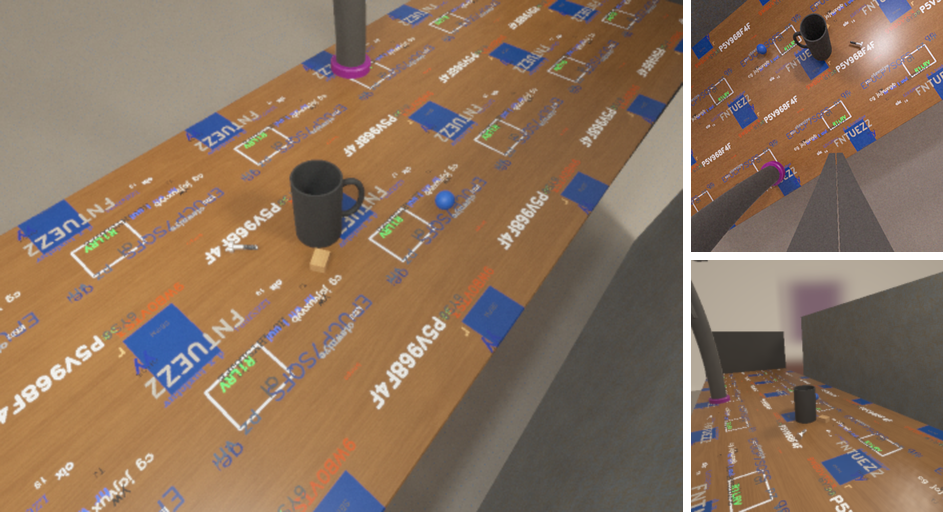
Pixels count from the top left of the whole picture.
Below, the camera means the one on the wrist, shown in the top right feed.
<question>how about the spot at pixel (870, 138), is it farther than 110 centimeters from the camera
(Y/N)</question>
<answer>N.</answer>
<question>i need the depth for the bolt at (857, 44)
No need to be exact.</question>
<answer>The depth is 43 centimeters.</answer>
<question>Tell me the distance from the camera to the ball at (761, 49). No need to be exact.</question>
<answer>Somewhere near 50 centimeters.</answer>
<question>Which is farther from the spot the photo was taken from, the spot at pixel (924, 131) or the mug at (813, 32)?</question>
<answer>The spot at pixel (924, 131) is more distant.</answer>
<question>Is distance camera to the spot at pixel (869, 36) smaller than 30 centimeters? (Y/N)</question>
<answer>N.</answer>
